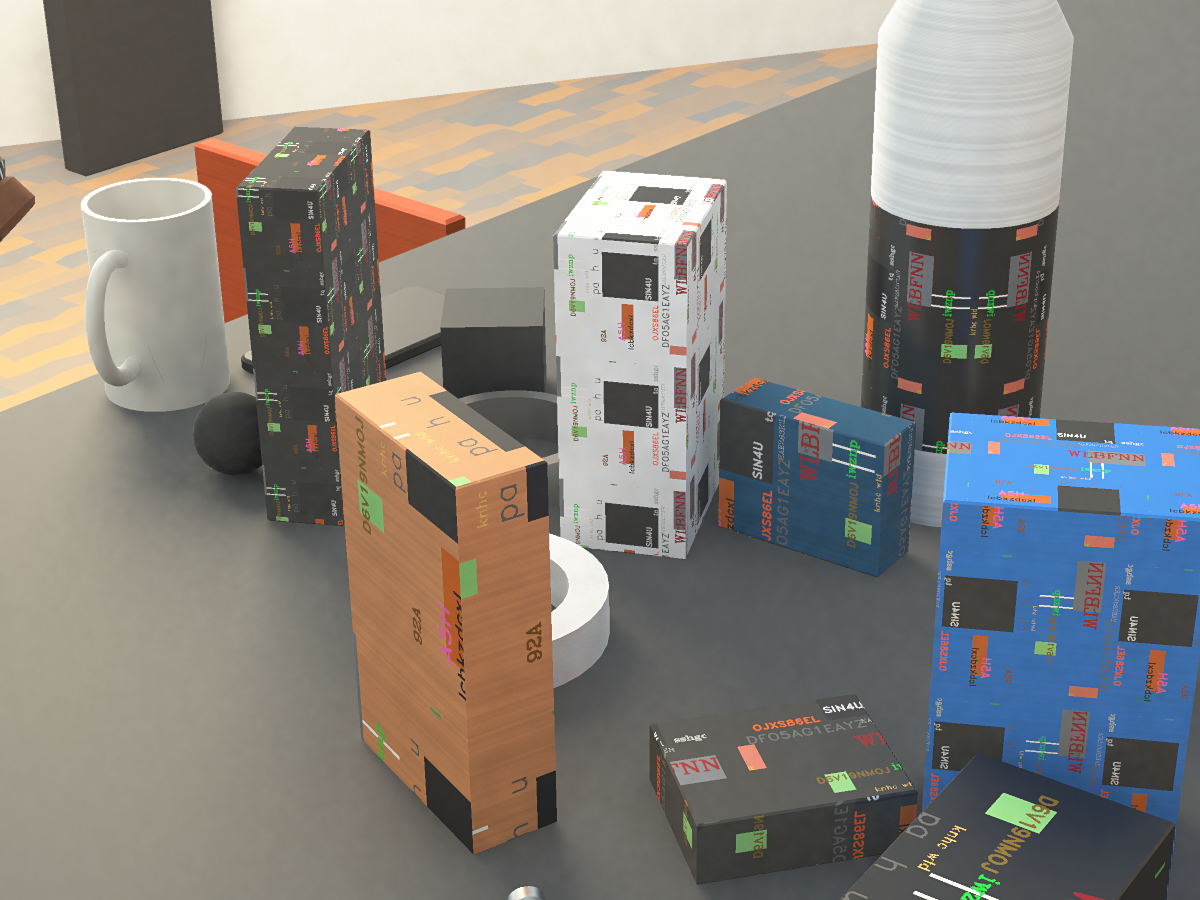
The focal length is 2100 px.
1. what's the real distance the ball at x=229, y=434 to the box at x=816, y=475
0.299m.
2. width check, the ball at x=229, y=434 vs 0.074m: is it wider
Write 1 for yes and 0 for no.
0
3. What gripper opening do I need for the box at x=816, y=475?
0.095m.
